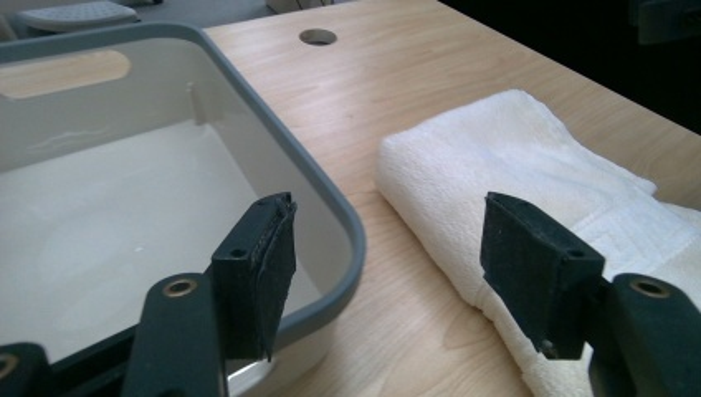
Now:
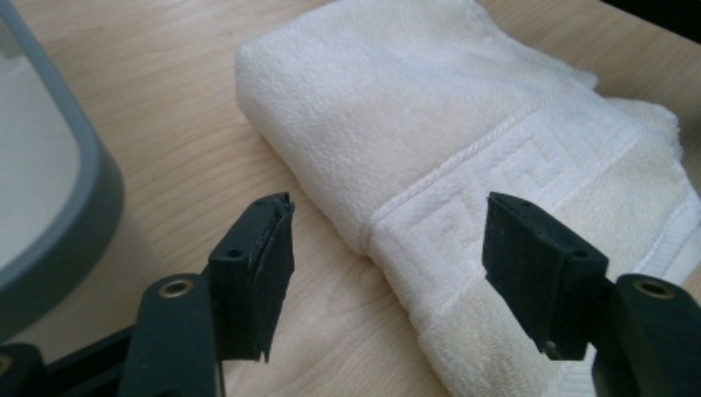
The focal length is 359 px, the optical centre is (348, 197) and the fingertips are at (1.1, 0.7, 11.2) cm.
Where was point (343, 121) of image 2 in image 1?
[470, 206]
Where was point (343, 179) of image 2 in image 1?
[470, 248]
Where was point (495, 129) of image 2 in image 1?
[579, 223]
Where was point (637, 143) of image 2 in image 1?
[691, 243]
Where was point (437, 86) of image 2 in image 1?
[535, 186]
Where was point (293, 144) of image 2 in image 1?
[427, 217]
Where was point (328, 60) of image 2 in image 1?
[455, 158]
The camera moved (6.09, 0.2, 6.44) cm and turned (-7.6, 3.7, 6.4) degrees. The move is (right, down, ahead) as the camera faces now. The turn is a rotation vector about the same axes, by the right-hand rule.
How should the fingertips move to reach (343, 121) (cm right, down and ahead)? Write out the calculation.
Same point in image 1: (470, 206)
Lens distortion: small
Corrected for the turn = (470, 206) rotated by (7.6, -3.7, -6.4) degrees = (443, 146)
Parallax in x = 443 - 343 = 100 px
Pixels from centre = 443 - 348 = 95 px
Depth = (focal length × move right - pixels from centre × move ahead) / parallax = (359 × 6.09 - 95 × 6.44) / 100 = (2186.31 - 611.8) / 100 = 1574.51 / 100 = 15.7 cm
Right of the camera = (x - centre x) × depth / focal length = (343 - 348) × 15.7 / 359 = -0.2 cm
Down from the camera = (y - centre y) × depth / focal length = (121 - 197) × 15.7 / 359 = -3.3 cm
From the fingertips = (right, down, depth) - fingertips = (-0.2, -3.3, 15.7) - (1.1, 0.7, 11.2) = (-1.3, -4.0, 4.5) cm
Between the fingers? no
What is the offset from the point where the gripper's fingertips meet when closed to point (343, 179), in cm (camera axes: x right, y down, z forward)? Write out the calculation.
Same point in image 1: (470, 248)
Lens distortion: small
Corrected for the turn = (470, 248) rotated by (7.6, -3.7, -6.4) degrees = (446, 187)
Parallax in x = 446 - 343 = 103 px
Pixels from centre = 446 - 348 = 98 px
Depth = (focal length × move right - pixels from centre × move ahead) / parallax = (359 × 6.09 - 98 × 6.44) / 103 = (2186.31 - 631.12) / 103 = 1555.19 / 103 = 15.1 cm
Right of the camera = (x - centre x) × depth / focal length = (343 - 348) × 15.1 / 359 = -0.2 cm
Down from the camera = (y - centre y) × depth / focal length = (179 - 197) × 15.1 / 359 = -0.8 cm
From the fingertips = (right, down, depth) - fingertips = (-0.2, -0.8, 15.1) - (1.1, 0.7, 11.2) = (-1.3, -1.5, 3.9) cm
Between the fingers? no
